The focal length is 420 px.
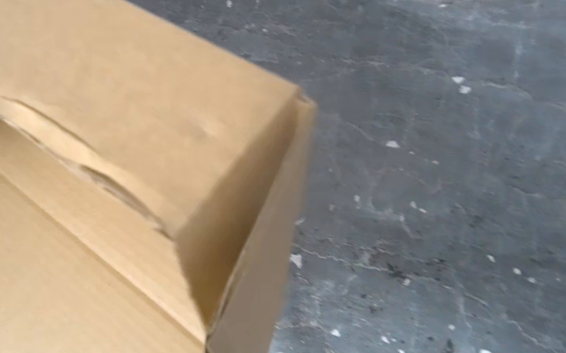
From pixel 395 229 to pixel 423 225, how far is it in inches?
0.61

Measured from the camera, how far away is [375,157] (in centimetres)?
27.4

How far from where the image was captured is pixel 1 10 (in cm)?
9.4

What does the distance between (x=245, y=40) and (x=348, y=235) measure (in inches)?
5.89

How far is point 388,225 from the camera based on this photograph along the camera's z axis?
0.857ft

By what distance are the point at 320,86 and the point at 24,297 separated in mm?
236

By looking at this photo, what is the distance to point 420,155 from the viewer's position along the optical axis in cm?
27.3

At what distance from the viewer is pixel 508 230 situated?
0.839ft

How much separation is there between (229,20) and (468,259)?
21.7 cm

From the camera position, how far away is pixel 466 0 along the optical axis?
0.301 meters

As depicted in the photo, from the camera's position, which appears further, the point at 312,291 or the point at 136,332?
the point at 312,291

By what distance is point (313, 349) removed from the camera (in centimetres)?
24.2

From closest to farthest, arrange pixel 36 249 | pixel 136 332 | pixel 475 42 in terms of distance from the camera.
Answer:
pixel 136 332, pixel 36 249, pixel 475 42

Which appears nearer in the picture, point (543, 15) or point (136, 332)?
point (136, 332)

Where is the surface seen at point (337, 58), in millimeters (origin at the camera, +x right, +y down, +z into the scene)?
(33, -72, 297)

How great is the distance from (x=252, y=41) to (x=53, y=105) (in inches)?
9.52

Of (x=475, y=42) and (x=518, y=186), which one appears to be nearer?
(x=518, y=186)

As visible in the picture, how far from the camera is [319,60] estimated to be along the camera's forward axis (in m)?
0.298

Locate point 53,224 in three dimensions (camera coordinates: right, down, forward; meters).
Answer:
(-0.155, 0.030, 0.255)

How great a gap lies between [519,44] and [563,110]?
45 millimetres

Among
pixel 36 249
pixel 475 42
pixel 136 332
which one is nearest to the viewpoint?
pixel 136 332

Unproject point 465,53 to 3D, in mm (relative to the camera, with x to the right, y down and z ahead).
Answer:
(108, -69, 290)

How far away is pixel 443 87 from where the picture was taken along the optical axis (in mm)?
285
